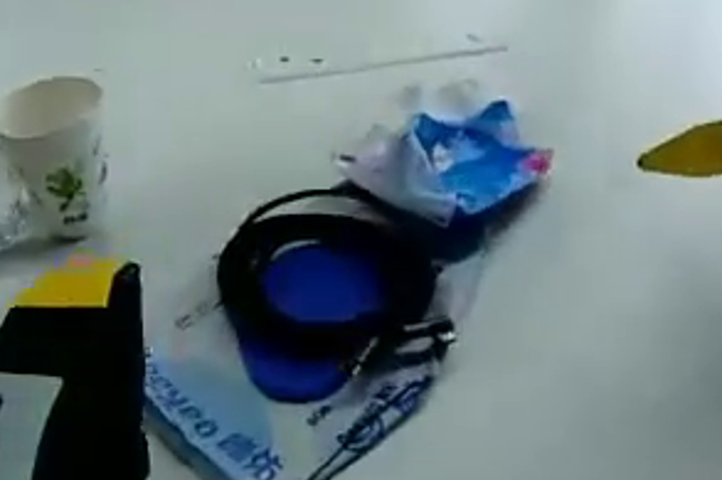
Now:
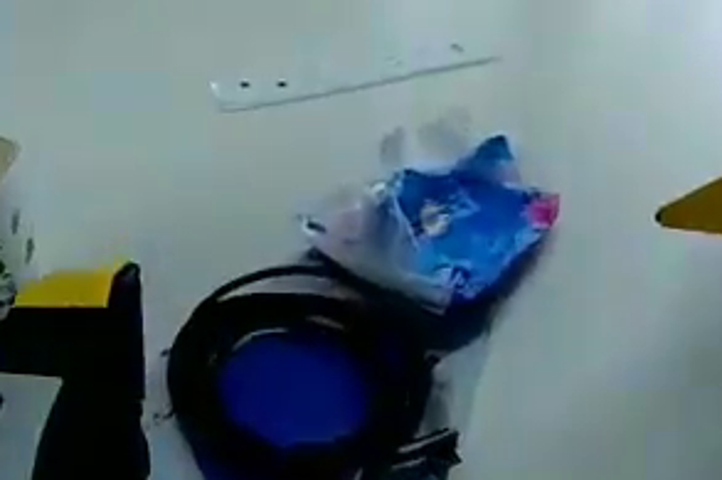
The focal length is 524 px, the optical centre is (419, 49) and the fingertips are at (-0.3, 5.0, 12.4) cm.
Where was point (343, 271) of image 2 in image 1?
[368, 194]
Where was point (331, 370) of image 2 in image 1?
[353, 269]
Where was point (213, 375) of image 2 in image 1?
[254, 276]
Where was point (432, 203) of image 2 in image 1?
[442, 146]
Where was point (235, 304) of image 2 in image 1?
[275, 221]
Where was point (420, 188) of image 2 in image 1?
[433, 131]
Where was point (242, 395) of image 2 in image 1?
[279, 288]
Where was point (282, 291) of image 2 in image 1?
[316, 212]
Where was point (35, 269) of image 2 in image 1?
[105, 191]
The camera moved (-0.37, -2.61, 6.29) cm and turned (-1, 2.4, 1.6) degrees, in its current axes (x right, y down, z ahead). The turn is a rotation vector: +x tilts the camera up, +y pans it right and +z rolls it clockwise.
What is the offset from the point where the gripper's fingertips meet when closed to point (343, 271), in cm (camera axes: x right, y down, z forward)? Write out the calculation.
Match in image 1: (368, 194)
Lens distortion: too large to triangulate
Estimated depth ~ 23.7 cm
Right of the camera ~ -3.7 cm
Down from the camera ~ 10.8 cm
From the fingertips = (right, down, depth) - fingertips = (-3.7, 10.8, 23.7) - (-0.3, 5.0, 12.4) = (-3.4, 5.8, 11.3) cm
Would closing now pinch that exact spot? no
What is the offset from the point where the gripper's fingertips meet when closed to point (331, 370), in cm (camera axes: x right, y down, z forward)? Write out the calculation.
Match in image 1: (353, 269)
Lens distortion: too large to triangulate
Estimated depth ~ 19.3 cm
Right of the camera ~ -3.8 cm
Down from the camera ~ 13.9 cm
From the fingertips = (right, down, depth) - fingertips = (-3.8, 13.9, 19.3) - (-0.3, 5.0, 12.4) = (-3.5, 8.9, 6.9) cm
Would closing now pinch that exact spot? no
